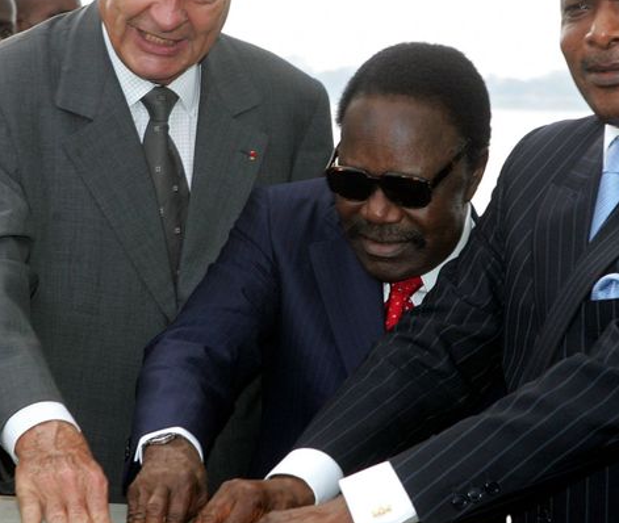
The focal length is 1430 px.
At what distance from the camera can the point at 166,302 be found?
2983mm

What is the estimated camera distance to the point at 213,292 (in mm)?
2900

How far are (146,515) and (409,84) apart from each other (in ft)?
3.35

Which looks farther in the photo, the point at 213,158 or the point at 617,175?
the point at 213,158

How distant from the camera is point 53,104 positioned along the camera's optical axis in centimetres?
302

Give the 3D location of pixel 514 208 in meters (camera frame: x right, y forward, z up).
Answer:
(0.38, 2.64, 0.10)

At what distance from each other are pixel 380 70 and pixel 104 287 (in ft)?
2.37

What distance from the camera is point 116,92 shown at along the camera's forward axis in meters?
3.05

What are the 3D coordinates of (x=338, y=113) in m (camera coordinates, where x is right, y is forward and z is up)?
(0.06, 2.94, 0.30)

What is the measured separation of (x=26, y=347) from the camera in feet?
8.46

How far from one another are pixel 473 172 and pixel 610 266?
2.15ft

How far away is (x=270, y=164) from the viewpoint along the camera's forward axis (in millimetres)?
3234

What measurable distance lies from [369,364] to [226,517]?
1.75ft

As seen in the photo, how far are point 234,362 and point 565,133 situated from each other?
784mm

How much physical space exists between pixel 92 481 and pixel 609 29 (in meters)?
1.12

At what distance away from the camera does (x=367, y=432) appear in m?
2.63

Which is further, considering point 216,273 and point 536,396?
point 216,273

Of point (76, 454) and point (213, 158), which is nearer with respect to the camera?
point (76, 454)

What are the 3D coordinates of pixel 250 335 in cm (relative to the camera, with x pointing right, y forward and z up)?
(-12, 286, -15)

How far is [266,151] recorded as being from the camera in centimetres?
321

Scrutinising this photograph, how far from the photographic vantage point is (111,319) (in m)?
2.99
